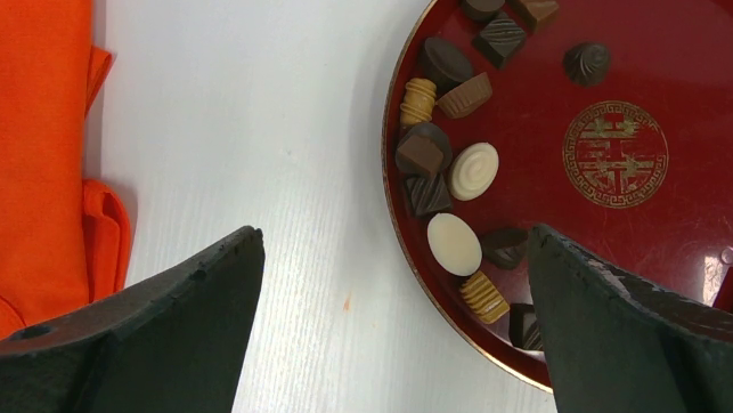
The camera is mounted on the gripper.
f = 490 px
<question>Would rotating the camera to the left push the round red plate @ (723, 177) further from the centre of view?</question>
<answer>yes</answer>
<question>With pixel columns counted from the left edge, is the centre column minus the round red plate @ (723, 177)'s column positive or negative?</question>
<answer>negative</answer>
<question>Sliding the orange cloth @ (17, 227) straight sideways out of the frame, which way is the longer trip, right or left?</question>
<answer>right</answer>
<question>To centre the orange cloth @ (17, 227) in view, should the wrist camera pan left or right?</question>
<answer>left</answer>
